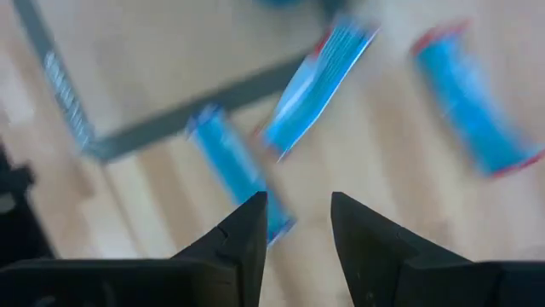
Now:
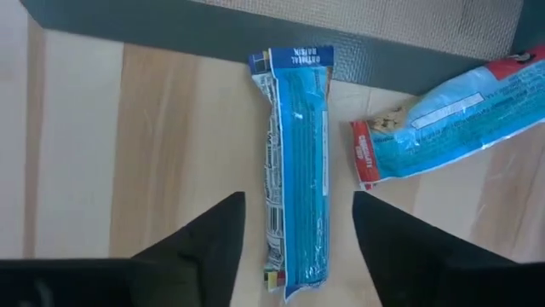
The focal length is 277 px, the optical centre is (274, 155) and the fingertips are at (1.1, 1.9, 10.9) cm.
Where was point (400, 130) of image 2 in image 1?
[274, 121]
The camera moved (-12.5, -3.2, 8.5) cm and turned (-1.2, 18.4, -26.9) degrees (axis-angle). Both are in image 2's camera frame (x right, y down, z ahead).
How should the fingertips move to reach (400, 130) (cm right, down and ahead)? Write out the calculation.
Match in image 1: (274, 121)
Lens distortion: small
Corrected for the turn = (274, 121) rotated by (1.2, -18.4, 26.9) degrees = (203, 96)
Shift in x = 203 - 400 = -197 px
Pixels from centre = 203 - 274 = -71 px
Depth = (focal length * move right - pixels from centre * move ahead) / shift = (277 * (-12.5) - (-71) * 8.5) / (-197) = (-3462.5 - (-603.5)) / (-197) = -2859 / (-197) = 14.5 cm
Right of the camera = (x - centre x) * depth / focal length = (400 - 274) * 14.5 / 277 = 6.6 cm
Down from the camera = (y - centre y) * depth / focal length = (130 - 155) * 14.5 / 277 = -1.3 cm
From the fingertips = (right, down, depth) - fingertips = (6.6, -1.3, 14.5) - (1.1, 1.9, 10.9) = (5.5, -3.2, 3.6) cm
Would the fingertips close on that exact spot? no
